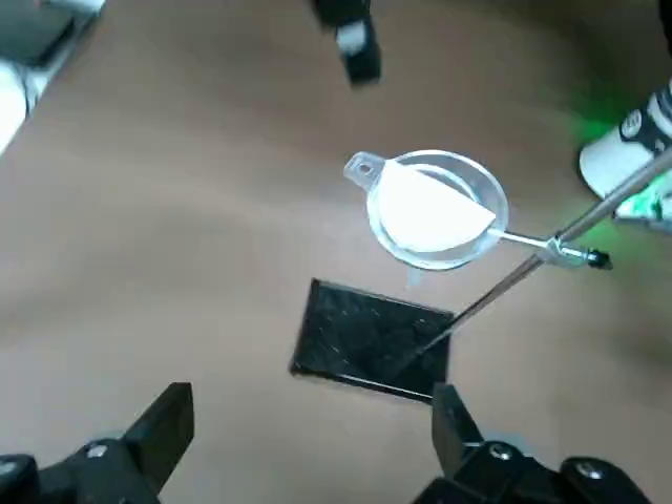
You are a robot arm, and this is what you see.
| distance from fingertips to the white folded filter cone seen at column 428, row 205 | 157 mm. |
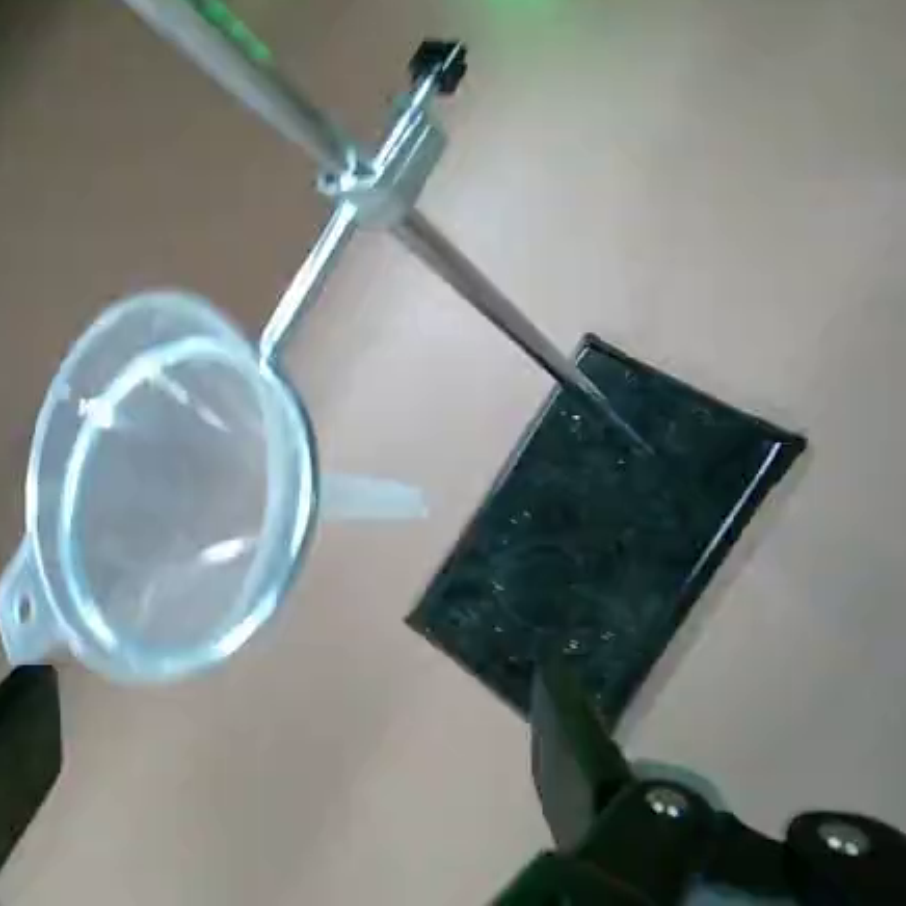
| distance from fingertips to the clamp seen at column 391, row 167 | 115 mm. |
